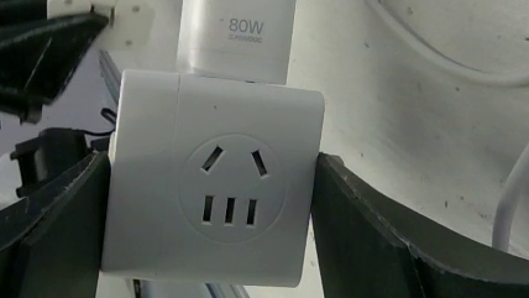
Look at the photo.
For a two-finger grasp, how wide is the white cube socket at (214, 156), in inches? It's about 2.1 inches across.
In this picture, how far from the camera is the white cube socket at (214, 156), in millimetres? The depth is 131 millimetres.
